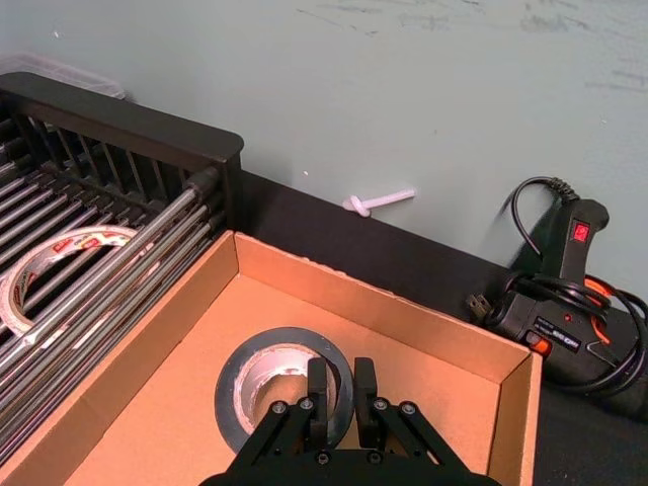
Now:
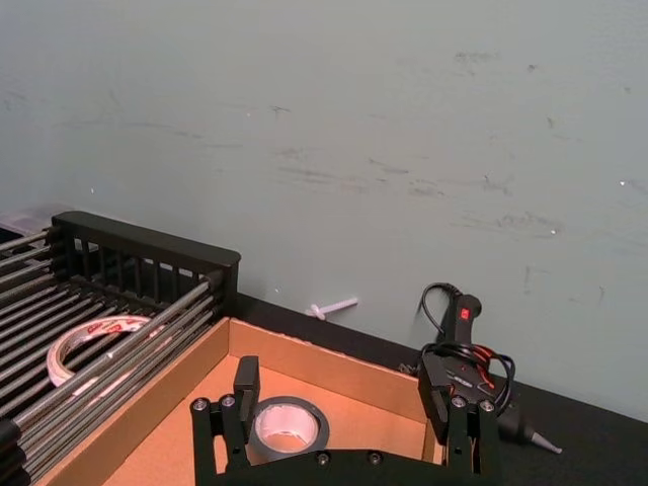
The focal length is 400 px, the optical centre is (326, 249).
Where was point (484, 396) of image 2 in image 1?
[595, 362]
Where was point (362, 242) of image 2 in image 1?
[427, 111]
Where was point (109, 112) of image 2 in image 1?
out of view
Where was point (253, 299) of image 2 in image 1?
[274, 184]
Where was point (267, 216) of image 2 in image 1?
[284, 69]
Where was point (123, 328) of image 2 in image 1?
[101, 242]
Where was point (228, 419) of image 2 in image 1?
on the gripper
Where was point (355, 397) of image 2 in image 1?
[405, 341]
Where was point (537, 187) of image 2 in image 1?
out of view
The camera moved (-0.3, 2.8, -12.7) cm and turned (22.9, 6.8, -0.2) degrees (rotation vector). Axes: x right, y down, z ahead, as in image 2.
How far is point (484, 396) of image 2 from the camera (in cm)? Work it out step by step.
Match in image 1: (595, 362)
Lens distortion: small
Corrected for the turn = (595, 362) rotated by (-22.9, -6.8, 0.2) degrees = (579, 551)
Parallax in y = 551 - 396 = 155 px
Pixels from centre = 551 - 249 = 302 px
Depth = (focal length * move down - pixels from centre * move ahead) / parallax = (400 * 2.8 - 302 * (-12.7)) / 155 = (1120 - (-3835.4)) / 155 = 4955.4 / 155 = 32.0 cm
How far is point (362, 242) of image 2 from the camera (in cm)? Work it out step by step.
Match in image 1: (427, 111)
Lens distortion: small
Corrected for the turn = (427, 111) rotated by (-22.9, -6.8, 0.2) degrees = (373, 278)
Parallax in y = 278 - 242 = 36 px
Pixels from centre = 278 - 249 = 29 px
Depth = (focal length * move down - pixels from centre * move ahead) / parallax = (400 * 2.8 - 29 * (-12.7)) / 36 = (1120 - (-368.3)) / 36 = 1488.3 / 36 = 41.3 cm
